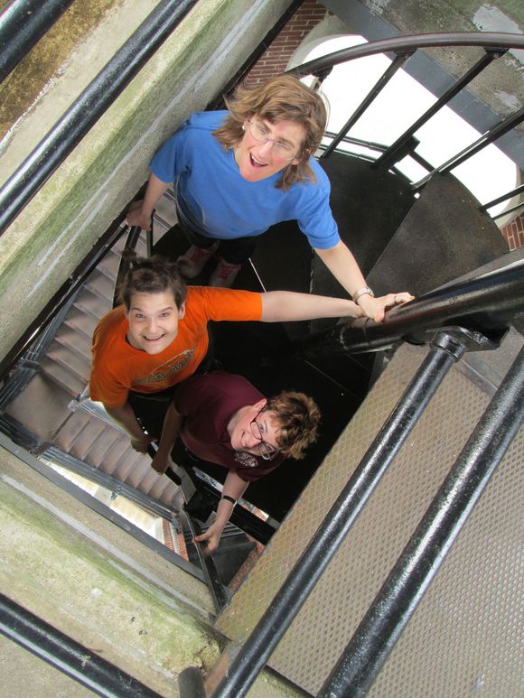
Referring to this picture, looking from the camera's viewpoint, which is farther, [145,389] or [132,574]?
[145,389]

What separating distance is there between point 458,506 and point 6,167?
121 cm

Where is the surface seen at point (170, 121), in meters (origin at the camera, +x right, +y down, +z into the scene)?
(-0.38, -0.94, 2.16)

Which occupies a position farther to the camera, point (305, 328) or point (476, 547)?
point (305, 328)

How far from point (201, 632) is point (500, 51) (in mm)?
2897

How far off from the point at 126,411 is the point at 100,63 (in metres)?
1.61

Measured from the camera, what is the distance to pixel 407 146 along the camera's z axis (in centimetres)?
446

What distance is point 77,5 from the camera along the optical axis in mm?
1461

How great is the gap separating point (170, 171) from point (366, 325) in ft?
3.32

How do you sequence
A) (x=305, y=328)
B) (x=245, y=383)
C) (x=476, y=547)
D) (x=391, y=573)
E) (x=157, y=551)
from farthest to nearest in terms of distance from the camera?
(x=305, y=328), (x=245, y=383), (x=157, y=551), (x=476, y=547), (x=391, y=573)

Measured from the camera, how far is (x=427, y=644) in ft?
5.26

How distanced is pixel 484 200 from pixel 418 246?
20.4 ft

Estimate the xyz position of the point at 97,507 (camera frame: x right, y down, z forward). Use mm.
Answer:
(-772, 745, 2436)

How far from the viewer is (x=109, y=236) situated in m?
2.88

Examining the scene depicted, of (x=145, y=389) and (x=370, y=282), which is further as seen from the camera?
(x=370, y=282)

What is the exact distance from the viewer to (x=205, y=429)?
8.02 feet

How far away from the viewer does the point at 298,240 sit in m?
4.12

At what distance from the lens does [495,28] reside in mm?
3064

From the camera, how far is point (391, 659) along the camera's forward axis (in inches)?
61.7

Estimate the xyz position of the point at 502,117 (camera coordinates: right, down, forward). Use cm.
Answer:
(171, -164, 369)

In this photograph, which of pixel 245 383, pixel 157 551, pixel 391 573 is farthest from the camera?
pixel 245 383

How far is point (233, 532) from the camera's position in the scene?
3.96 m

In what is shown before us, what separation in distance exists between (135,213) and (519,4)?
2.60 m
